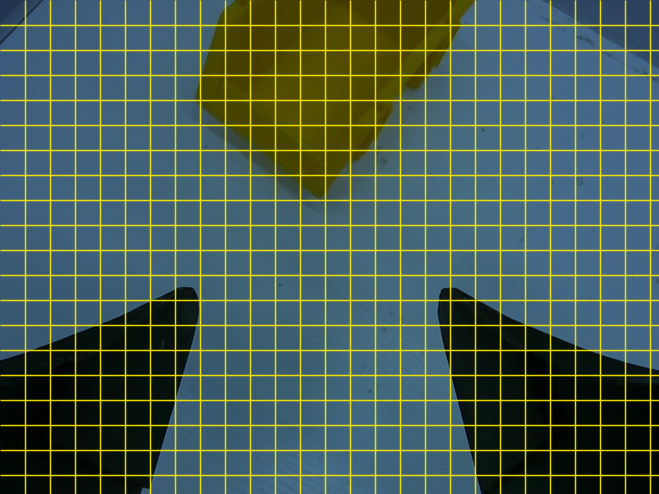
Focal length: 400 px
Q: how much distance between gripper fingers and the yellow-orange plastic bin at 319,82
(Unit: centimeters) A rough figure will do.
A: Approx. 25 cm.
